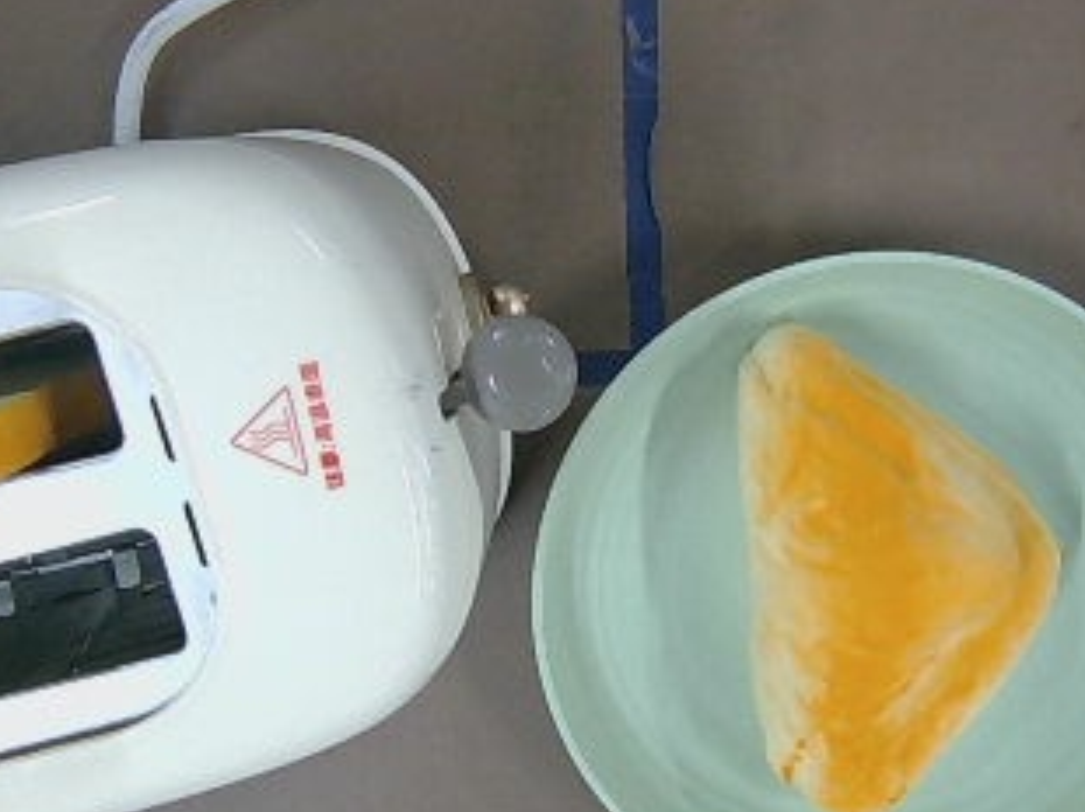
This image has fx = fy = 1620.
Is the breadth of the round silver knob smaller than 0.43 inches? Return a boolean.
false
